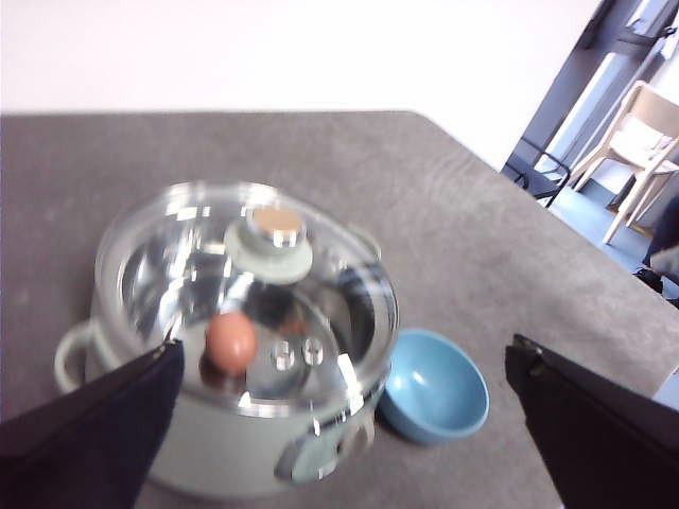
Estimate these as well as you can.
Input: What distance is the steamer at <228, 451> from the robot's fingertips? Reply in plain English.
Output: Around 23.2 cm, I'd say.
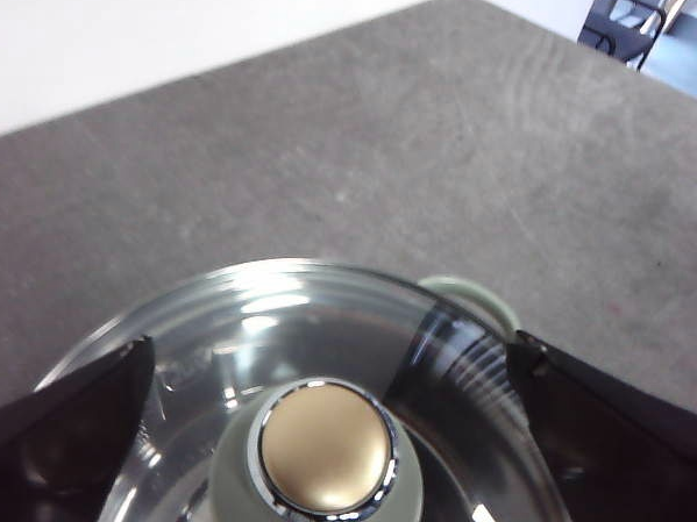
Input: What distance is the knob at <327, 450> from the robot's fingertips? Reply in plain English.
Output: Around 4.6 cm, I'd say.
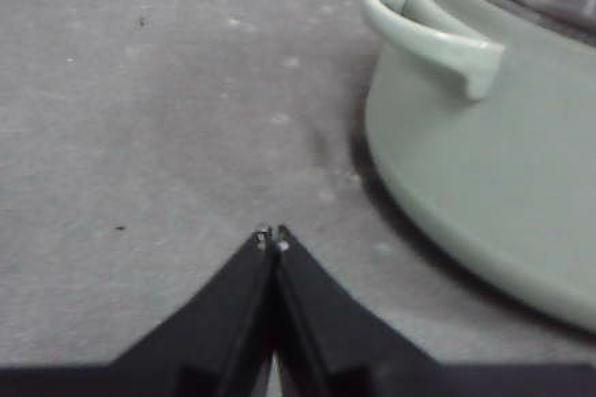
Input: What distance is the steamer at <547, 134> from the robot's fingertips? Reply in plain English.
Output: Around 14.7 cm, I'd say.
